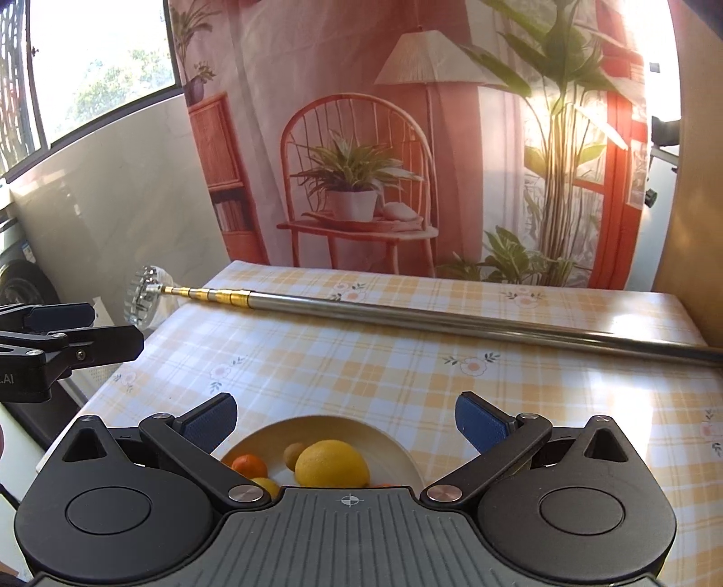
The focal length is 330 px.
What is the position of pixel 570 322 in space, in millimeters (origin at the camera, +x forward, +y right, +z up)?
(397, 313, -9)

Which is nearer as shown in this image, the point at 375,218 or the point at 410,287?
the point at 410,287

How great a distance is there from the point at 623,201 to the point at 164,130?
146.7cm

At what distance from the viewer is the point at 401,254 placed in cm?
86.1

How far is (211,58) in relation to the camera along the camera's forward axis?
2.305 feet

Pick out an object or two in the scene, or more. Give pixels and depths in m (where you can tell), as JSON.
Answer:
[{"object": "cream bowl", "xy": [389, 445], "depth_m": 0.282}, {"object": "table", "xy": [362, 361], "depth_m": 0.407}, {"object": "small yellow fruit", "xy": [267, 486]}, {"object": "long telescopic metal pole", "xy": [452, 319], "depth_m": 0.407}, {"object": "small brown kiwi", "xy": [294, 452]}, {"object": "large lemon", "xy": [332, 463], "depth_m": 0.239}]

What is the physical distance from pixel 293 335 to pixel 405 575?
44.0cm

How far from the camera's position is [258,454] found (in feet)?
0.987

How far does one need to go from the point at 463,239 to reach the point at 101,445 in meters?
0.815

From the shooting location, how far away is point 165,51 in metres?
0.977

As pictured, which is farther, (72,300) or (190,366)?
(72,300)

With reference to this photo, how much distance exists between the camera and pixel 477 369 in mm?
367

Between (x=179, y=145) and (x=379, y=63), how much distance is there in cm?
88.2

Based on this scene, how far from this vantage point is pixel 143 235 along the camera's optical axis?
1.212 m

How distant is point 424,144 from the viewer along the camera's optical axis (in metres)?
0.666

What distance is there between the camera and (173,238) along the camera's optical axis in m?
1.265

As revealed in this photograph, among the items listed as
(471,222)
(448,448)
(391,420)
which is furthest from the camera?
(471,222)

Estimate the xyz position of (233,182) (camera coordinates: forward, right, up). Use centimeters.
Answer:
(94.3, -34.2, 40.9)
